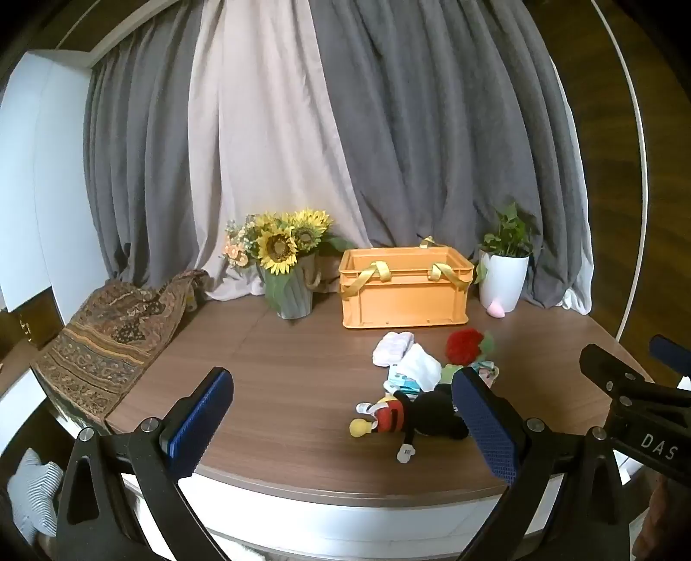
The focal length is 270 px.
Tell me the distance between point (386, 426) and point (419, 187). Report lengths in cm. 59.6 cm.
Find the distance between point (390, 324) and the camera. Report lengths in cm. 58.6 cm.
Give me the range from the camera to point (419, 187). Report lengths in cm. 65.7 cm.
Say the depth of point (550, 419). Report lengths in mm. 285 mm.
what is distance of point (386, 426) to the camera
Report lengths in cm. 30.7 cm.
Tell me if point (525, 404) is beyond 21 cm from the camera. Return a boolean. True
